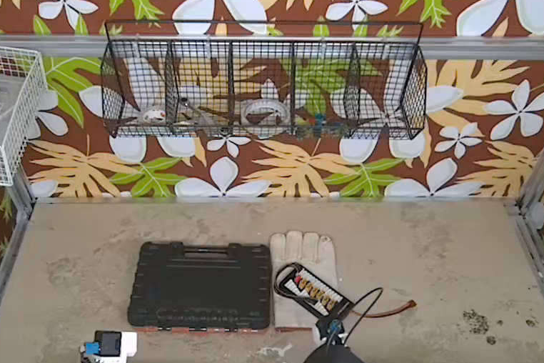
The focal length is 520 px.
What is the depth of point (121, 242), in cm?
115.3
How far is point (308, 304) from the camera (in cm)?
101.5
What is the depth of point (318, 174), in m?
1.213
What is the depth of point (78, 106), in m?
1.066
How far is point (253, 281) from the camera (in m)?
1.031
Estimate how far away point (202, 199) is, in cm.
126.9
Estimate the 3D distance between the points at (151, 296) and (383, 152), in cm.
59.8
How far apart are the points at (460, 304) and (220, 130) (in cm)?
58.9
